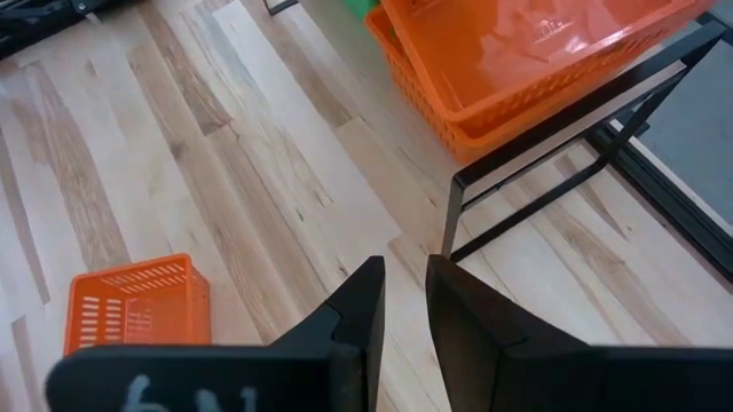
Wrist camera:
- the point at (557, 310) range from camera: 36.3 centimetres
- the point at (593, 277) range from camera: 37.1 centimetres
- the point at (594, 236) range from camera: 38.6 centimetres
